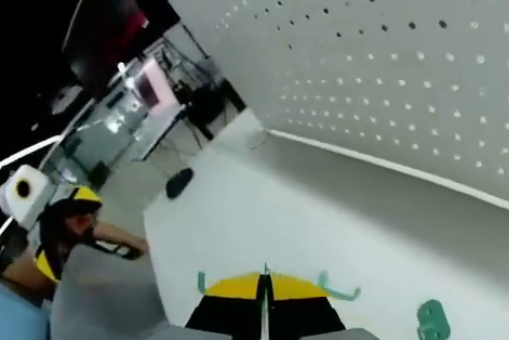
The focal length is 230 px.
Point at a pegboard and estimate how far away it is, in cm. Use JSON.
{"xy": [413, 36], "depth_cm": 12.4}
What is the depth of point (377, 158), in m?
0.281
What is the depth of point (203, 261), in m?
0.339
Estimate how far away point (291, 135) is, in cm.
44.6
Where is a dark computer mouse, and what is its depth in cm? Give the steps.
Location: (179, 180)
Edges: (167, 194), (192, 169)
Apparent span = √((192 - 167)² + (194 - 169)²) = 35 px
True span ≈ 9.2 cm
Distance from the camera = focal length · true span / apparent span = 230 · 9.2 / 35 = 60.5 cm
